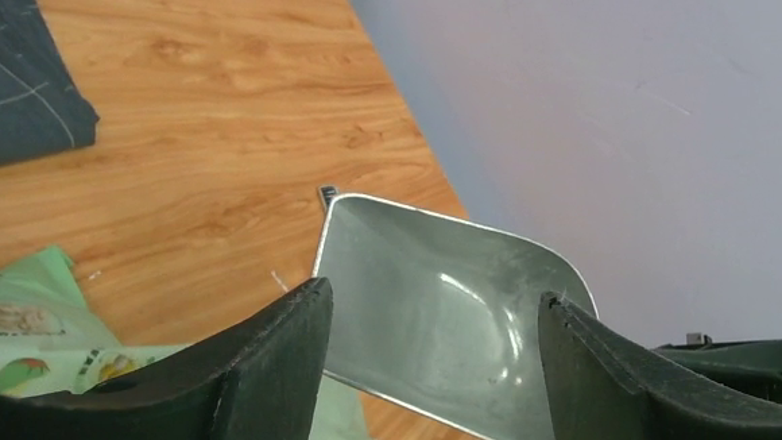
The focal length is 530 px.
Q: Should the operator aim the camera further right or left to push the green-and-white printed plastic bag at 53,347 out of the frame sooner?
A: right
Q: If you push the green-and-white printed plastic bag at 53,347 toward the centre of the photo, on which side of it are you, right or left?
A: left
